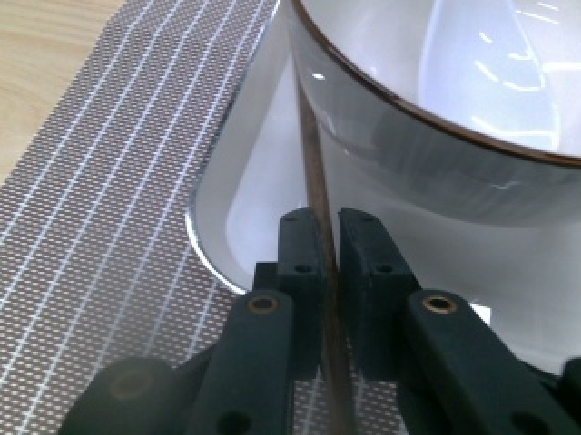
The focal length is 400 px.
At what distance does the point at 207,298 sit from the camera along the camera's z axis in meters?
0.12

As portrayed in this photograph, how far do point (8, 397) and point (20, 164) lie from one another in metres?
0.08

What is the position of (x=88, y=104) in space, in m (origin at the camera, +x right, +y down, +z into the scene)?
(-0.082, -0.046, 0.159)

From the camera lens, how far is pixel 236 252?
129 mm

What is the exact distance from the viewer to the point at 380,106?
0.07 meters

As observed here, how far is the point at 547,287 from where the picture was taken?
0.12 metres

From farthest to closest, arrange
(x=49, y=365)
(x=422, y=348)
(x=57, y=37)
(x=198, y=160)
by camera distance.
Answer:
(x=57, y=37), (x=198, y=160), (x=49, y=365), (x=422, y=348)

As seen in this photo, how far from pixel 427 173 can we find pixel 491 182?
12 mm

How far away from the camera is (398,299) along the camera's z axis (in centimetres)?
7.6

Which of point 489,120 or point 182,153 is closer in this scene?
point 489,120

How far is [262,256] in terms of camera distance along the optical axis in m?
0.13

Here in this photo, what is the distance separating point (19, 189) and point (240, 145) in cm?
8.2

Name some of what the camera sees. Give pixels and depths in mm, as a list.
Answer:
- thin brown chopstick (316, 185): 119 mm
- white dish (258, 212): 134 mm
- white bowl (462, 154): 70 mm
- white spoon (489, 62): 119 mm
- grey striped placemat (78, 236): 134 mm

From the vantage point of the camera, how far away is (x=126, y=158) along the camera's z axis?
148mm

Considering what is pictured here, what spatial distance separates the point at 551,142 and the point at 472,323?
0.08m

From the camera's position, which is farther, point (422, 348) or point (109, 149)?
point (109, 149)

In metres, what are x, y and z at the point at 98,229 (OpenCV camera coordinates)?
(-0.066, 0.004, 0.135)

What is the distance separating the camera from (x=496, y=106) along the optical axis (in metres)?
0.12
